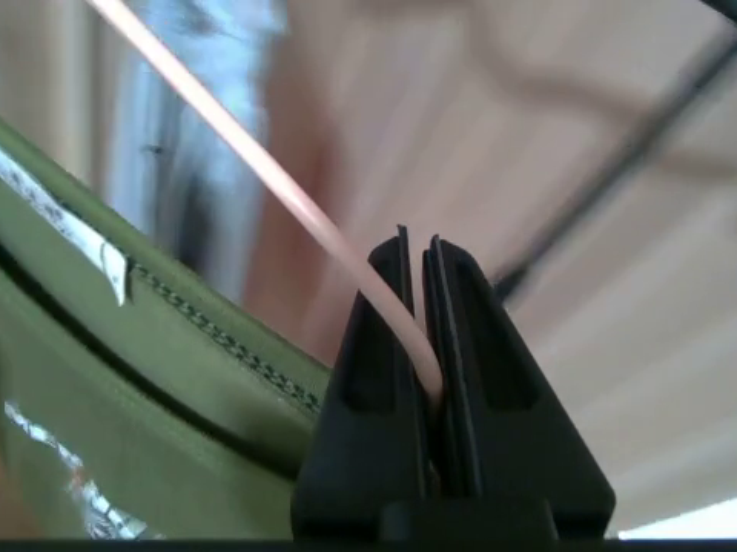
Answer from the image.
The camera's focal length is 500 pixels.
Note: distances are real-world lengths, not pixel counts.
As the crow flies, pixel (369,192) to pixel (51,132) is 485 mm.
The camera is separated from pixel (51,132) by 749 mm.
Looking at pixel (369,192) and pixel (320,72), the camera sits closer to pixel (320,72).
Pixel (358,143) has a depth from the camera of 740 mm.
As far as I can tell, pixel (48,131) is 748 mm from the camera.
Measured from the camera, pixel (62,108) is 707 mm away.
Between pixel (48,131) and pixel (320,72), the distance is 425 mm.
